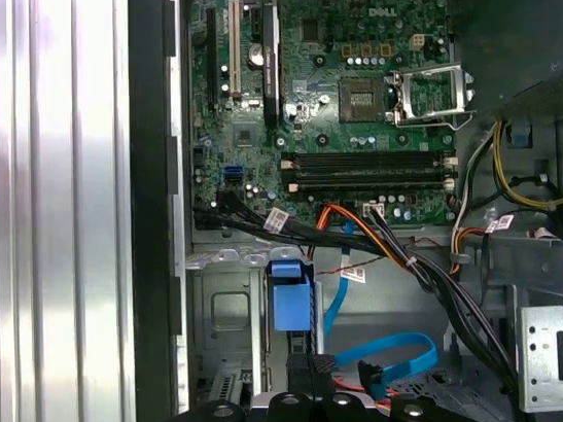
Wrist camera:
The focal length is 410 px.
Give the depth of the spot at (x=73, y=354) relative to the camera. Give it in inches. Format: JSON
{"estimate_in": 15}
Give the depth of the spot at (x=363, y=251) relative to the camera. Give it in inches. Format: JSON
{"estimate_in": 13}
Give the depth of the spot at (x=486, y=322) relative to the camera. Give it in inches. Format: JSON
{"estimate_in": 11}
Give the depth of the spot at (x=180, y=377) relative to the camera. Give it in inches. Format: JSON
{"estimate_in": 9}
